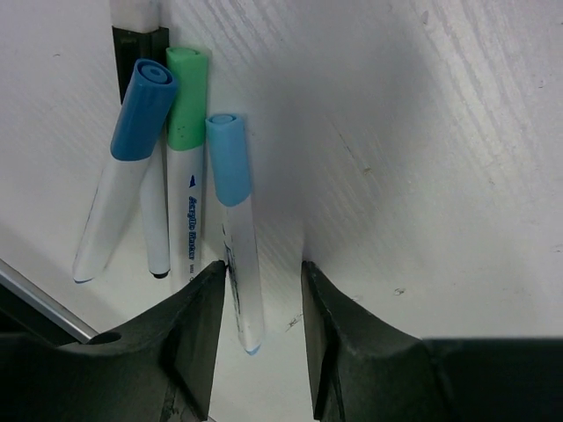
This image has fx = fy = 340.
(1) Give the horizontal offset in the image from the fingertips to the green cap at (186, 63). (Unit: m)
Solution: left: 0.021 meters
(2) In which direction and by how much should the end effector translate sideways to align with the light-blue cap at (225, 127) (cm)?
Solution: left: 1.1 centimeters
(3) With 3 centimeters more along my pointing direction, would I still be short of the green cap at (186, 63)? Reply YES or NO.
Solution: NO
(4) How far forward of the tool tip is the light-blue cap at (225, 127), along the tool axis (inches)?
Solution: approx. 0.5 inches
